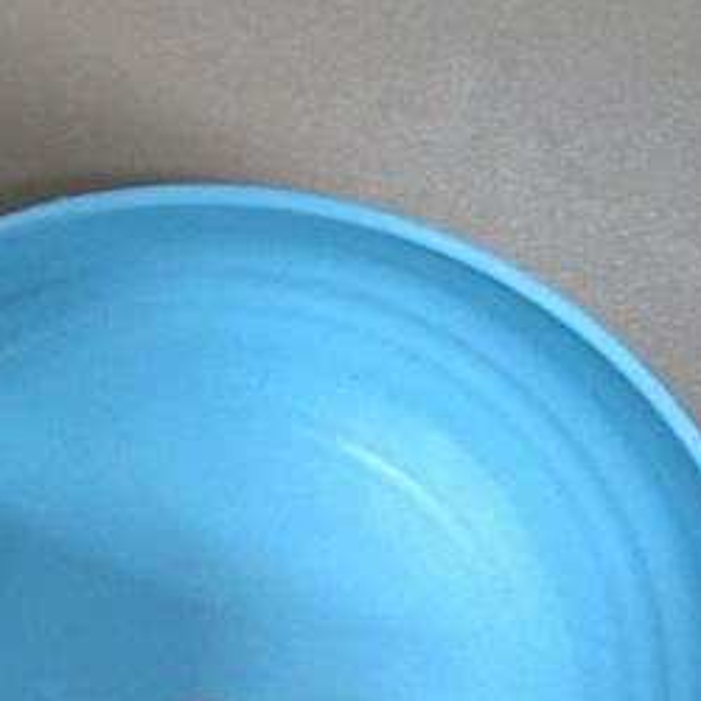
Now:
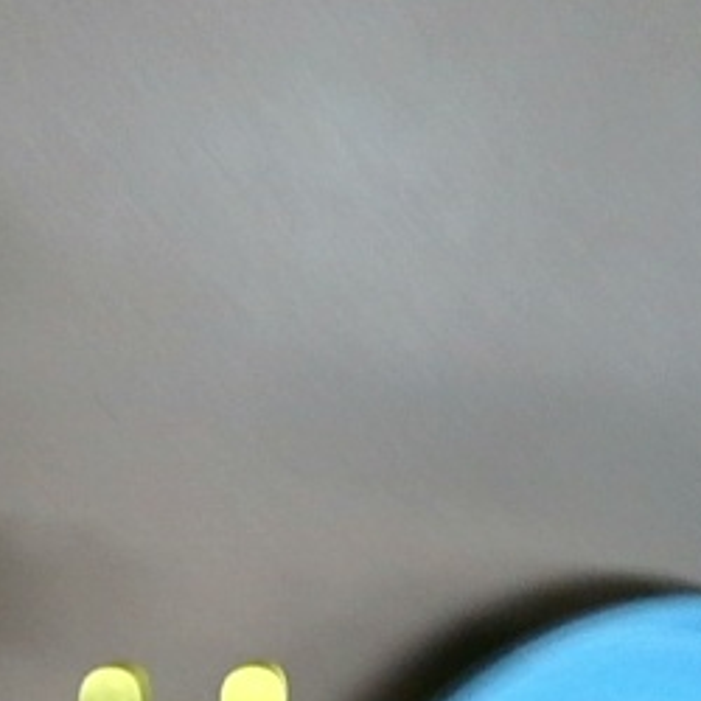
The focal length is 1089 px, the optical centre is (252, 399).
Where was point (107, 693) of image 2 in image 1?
moved
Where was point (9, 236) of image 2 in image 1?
out of view
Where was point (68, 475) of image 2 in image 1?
out of view
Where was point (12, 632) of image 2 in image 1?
out of view
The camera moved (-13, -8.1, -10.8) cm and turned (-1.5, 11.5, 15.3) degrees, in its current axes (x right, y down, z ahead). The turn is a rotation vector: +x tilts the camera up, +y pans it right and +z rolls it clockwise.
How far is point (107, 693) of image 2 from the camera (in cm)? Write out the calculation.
In image 1: it moved, so can't triangulate
Depth ≈ 15.4 cm
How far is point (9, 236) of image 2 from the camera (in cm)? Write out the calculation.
In image 1: out of view, so can't triangulate
Depth ≈ 23.5 cm
